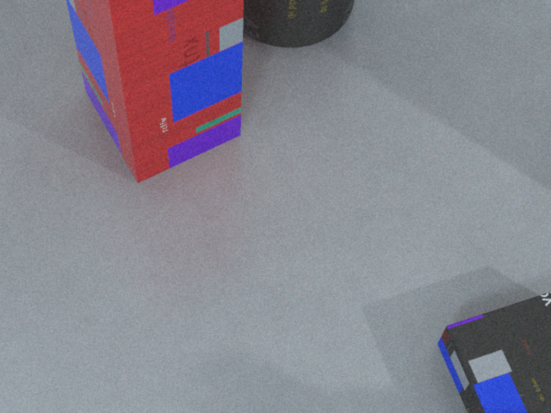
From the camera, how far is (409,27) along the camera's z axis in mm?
679

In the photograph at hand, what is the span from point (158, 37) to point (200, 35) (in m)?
0.03

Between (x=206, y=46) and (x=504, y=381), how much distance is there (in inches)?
8.77

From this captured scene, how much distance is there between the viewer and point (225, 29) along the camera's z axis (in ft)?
1.76

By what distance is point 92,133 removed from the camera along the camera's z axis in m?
0.64

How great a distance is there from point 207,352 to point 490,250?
0.17 m

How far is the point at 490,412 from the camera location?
0.54 meters

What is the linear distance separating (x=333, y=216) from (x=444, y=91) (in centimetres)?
10.8

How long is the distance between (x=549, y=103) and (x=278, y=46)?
0.17 meters

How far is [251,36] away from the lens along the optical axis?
2.173 feet

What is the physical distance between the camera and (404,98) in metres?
0.66

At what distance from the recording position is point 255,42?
66.9 centimetres

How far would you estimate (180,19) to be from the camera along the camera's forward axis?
0.51 m

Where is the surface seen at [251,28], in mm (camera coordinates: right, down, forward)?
(-14, -106, 655)

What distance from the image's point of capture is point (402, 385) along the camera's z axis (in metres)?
0.58

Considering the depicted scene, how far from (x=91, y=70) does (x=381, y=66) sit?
0.18m

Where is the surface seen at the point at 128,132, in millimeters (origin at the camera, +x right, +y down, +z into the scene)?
(-77, -39, 573)

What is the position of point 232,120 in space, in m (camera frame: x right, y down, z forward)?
(-0.024, -0.048, 0.620)
